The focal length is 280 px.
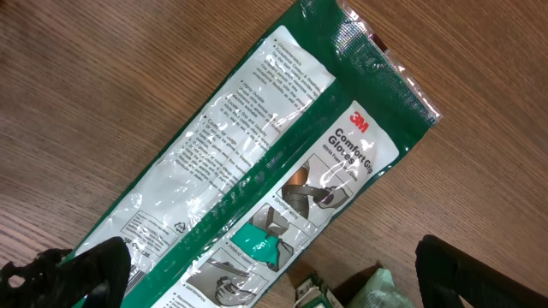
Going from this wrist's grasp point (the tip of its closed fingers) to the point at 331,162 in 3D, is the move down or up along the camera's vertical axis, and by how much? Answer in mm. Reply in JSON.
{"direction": "up", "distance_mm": 28}

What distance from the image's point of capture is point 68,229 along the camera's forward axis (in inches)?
7.86

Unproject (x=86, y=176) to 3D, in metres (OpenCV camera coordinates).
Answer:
(-0.133, 0.016, 0.194)

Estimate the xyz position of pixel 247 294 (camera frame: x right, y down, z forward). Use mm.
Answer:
(-22, 108, 213)

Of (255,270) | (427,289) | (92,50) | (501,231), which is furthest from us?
(501,231)

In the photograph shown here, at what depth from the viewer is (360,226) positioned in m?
0.235

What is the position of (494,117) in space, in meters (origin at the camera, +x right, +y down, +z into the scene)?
(0.185, -0.031, 0.232)

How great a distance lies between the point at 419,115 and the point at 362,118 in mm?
54

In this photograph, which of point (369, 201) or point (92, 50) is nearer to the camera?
point (92, 50)

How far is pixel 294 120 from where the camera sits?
0.190 meters

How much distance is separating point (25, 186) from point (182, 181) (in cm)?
10.9

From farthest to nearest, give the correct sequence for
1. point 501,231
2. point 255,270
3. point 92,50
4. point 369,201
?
point 501,231 → point 369,201 → point 255,270 → point 92,50

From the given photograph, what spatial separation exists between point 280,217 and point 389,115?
0.359 feet

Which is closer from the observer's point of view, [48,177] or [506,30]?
[48,177]

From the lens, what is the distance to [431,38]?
21.0cm

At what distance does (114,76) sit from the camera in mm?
183

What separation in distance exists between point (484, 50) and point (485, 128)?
0.209 feet

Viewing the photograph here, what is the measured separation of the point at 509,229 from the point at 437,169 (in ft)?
0.341

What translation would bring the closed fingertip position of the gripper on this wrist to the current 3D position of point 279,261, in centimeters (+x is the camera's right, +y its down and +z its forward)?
(0.4, 4.8, 11.6)

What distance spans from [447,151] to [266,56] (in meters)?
0.170

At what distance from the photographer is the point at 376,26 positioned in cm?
20.2

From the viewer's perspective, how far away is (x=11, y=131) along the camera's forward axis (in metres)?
0.181

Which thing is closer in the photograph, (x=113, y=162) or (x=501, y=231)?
(x=113, y=162)

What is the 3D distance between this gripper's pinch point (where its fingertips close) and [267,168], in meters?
0.100

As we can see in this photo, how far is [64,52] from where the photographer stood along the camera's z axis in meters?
0.176

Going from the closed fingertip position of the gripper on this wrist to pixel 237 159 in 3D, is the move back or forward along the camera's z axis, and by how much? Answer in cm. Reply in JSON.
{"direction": "forward", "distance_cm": 9.6}

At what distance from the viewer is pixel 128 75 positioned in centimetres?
18.4
